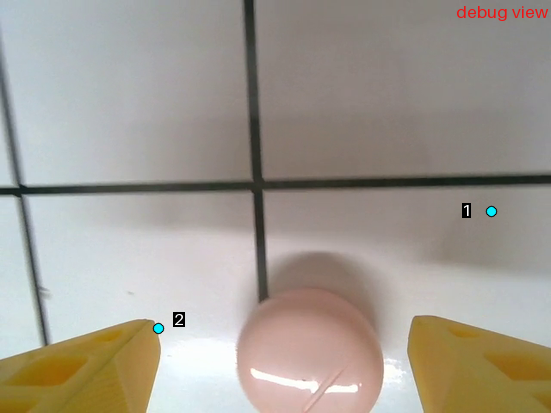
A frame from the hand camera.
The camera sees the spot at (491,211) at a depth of 108 mm.
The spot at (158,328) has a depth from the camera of 137 mm.
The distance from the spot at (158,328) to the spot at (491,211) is 129 mm.
